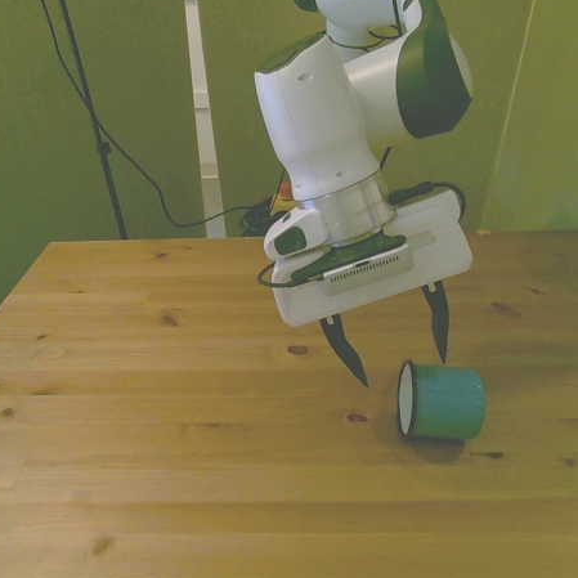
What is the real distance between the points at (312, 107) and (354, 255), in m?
0.149
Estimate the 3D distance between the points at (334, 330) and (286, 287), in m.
0.071
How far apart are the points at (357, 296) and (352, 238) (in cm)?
7.3
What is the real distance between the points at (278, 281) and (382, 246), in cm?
10.8
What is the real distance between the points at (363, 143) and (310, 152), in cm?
5.3
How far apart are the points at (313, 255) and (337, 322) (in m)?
0.086
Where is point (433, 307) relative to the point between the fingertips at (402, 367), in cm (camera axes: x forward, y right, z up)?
-4.1, 2.1, 6.9
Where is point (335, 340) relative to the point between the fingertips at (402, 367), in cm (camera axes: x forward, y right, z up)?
-1.6, -7.5, 3.2
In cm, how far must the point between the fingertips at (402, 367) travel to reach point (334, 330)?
9.1
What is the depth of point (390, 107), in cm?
47.4
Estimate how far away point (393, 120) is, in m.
0.481
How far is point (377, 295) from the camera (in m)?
0.508
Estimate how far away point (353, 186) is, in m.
0.451
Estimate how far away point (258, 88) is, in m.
0.450
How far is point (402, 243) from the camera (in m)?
0.489
